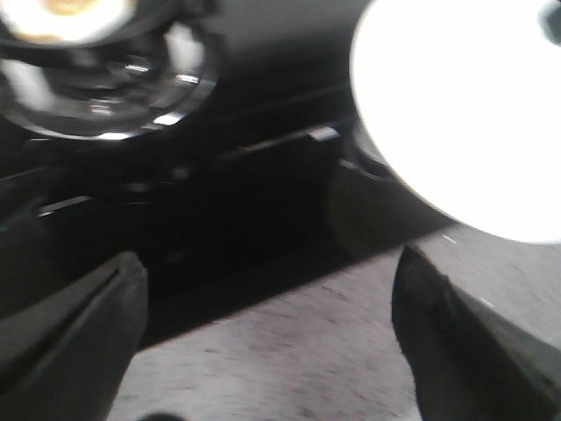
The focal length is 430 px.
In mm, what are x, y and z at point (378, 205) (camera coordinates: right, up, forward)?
(67, -10, 299)

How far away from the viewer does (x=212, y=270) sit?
0.266 metres

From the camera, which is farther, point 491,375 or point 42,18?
point 42,18

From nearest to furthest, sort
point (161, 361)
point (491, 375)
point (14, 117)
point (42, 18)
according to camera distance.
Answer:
point (491, 375) < point (161, 361) < point (42, 18) < point (14, 117)

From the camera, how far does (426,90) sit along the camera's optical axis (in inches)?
10.39

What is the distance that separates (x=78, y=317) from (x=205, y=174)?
0.233m

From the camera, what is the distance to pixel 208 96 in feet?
1.154

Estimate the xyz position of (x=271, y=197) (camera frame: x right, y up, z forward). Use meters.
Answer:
(-0.007, -0.005, 0.299)

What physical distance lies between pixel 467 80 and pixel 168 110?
211mm

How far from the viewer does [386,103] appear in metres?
0.265

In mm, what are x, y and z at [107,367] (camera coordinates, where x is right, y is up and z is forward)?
(-36, -36, 89)

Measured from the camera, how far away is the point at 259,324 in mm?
250

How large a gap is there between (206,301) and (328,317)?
0.073 metres

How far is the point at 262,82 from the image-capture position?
1.194ft

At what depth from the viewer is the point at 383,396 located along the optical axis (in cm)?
23.2

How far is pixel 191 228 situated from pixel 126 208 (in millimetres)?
47

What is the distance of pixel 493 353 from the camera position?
0.233 ft

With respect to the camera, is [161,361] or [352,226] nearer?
[161,361]

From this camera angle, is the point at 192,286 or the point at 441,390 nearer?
the point at 441,390

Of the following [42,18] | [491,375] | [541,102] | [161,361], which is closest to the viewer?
[491,375]

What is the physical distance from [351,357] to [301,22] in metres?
0.305

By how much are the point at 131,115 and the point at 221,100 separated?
0.071 metres

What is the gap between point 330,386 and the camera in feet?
0.767
